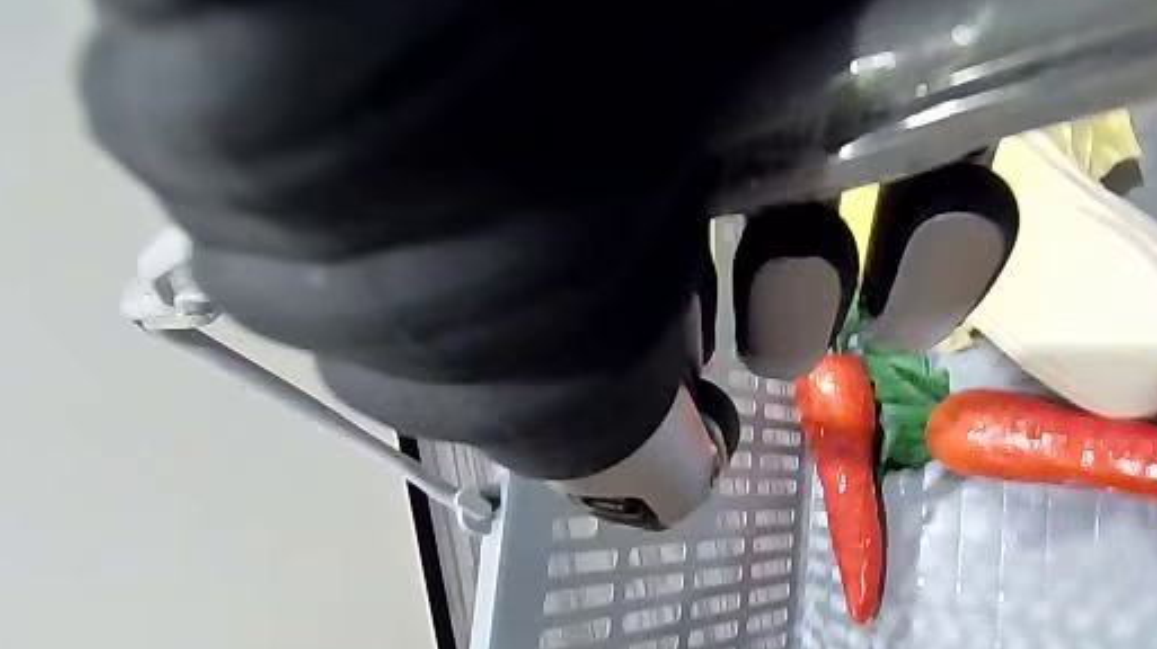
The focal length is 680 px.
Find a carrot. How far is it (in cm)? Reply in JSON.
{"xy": [991, 433], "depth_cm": 25.7}
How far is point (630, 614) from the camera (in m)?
0.279
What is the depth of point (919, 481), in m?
0.313
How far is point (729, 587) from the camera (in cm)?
31.9
